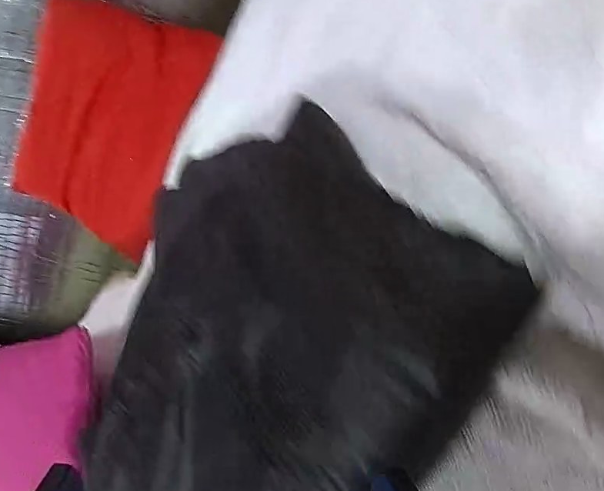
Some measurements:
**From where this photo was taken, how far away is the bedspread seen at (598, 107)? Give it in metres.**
0.140

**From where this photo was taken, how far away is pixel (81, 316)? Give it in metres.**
1.083

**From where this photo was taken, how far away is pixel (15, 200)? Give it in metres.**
0.879

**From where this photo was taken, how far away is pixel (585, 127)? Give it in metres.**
0.145

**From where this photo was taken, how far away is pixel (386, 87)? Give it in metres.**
0.256

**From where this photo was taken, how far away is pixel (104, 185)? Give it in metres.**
0.742

